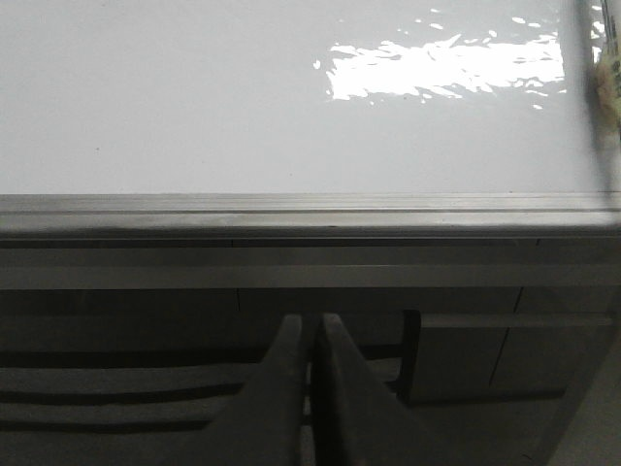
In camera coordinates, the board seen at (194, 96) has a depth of 0.24 meters.
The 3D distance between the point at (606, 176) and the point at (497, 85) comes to 0.07 meters.
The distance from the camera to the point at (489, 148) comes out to 0.24 meters.
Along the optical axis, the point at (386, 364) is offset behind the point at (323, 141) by 0.11 meters.
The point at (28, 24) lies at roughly 0.25 meters from the camera.
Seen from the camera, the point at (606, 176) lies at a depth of 0.23 meters.
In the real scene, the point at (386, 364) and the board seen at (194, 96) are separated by 0.23 meters, point to point.
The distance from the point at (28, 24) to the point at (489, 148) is 0.24 meters.
